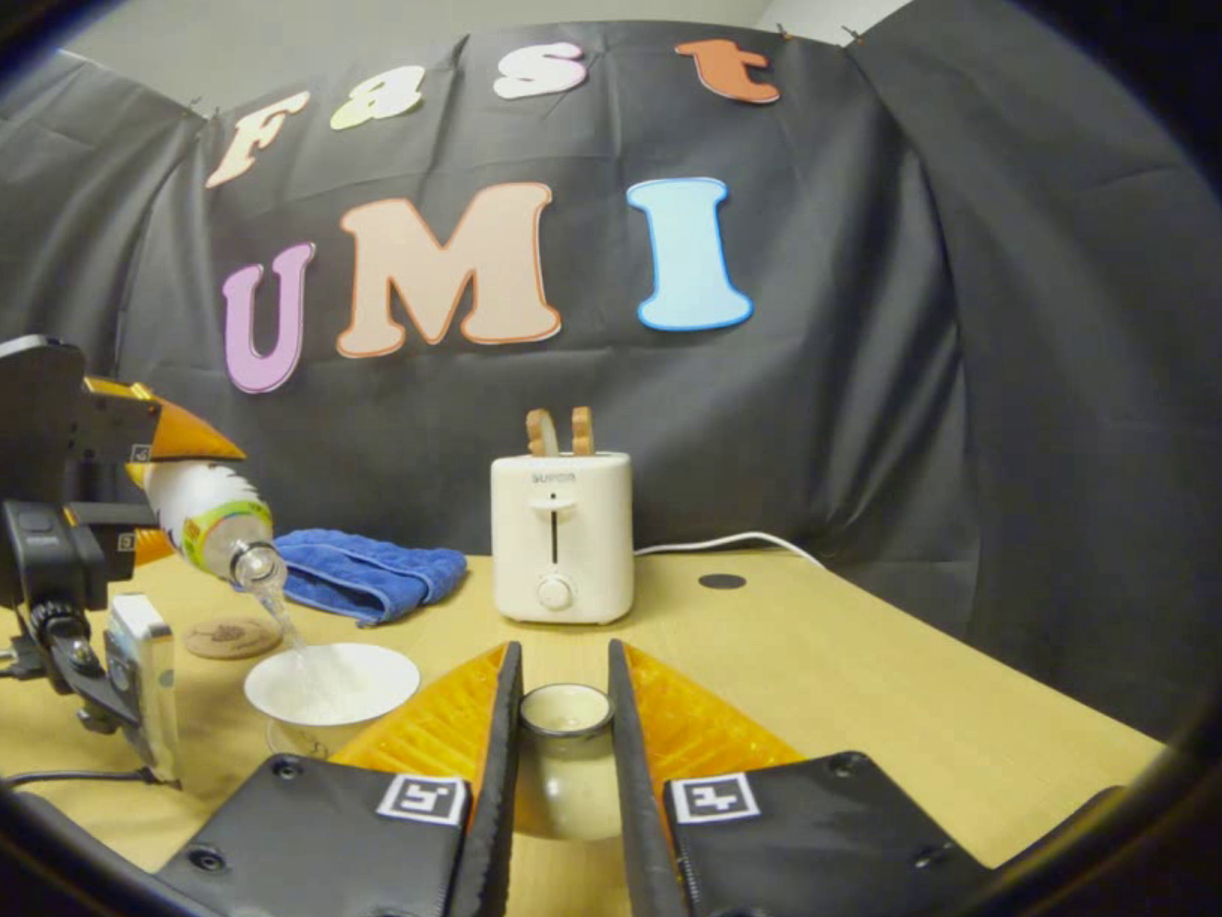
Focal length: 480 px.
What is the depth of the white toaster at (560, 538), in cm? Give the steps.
True size ≈ 13.6 cm
Endpoints: (491, 539), (632, 537)
Apparent size = sqrt((632 - 491)^2 + (539 - 537)^2) = 141 px
Distance = focal length * true size / apparent size = 480 * 13.6 / 141 = 46.3 cm
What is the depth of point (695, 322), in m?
0.72
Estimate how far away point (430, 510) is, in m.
0.80
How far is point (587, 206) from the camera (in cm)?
74.3
